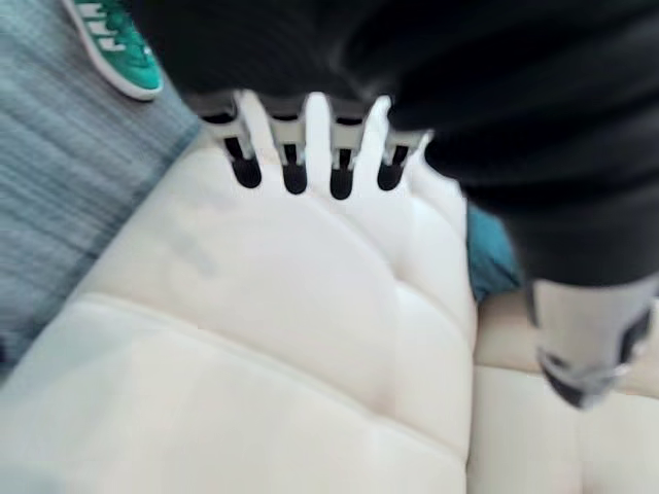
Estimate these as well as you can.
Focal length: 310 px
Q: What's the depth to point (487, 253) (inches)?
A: 22.4 inches.
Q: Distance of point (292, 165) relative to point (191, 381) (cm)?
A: 14.9 centimeters.
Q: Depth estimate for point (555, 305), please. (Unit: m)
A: 0.088 meters.
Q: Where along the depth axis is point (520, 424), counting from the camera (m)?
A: 0.483 meters.
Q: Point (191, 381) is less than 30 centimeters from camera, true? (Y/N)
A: Y.
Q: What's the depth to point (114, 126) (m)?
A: 0.522 meters.
